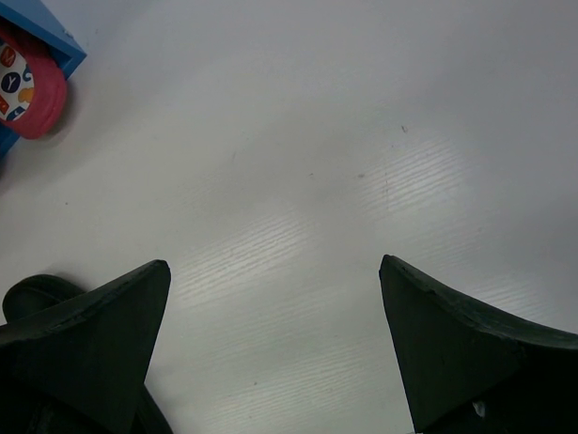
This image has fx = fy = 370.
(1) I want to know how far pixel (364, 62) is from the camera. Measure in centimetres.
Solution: 34.1
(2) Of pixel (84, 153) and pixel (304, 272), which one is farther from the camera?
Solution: pixel (84, 153)
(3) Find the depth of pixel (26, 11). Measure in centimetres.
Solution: 37.1
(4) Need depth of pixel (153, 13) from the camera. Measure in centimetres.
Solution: 40.5
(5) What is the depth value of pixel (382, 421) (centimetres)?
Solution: 31.5
